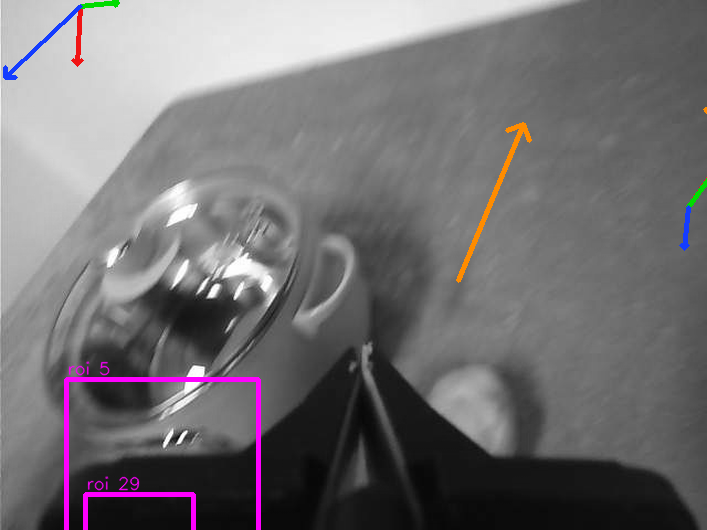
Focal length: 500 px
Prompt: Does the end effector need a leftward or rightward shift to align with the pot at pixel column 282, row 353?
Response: left

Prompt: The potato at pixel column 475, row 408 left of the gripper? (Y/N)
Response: N

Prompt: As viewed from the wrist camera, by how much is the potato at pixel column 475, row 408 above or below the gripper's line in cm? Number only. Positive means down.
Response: 12.9

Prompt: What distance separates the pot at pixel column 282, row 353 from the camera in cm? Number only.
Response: 33.1

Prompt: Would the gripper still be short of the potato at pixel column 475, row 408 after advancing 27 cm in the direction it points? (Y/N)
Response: N

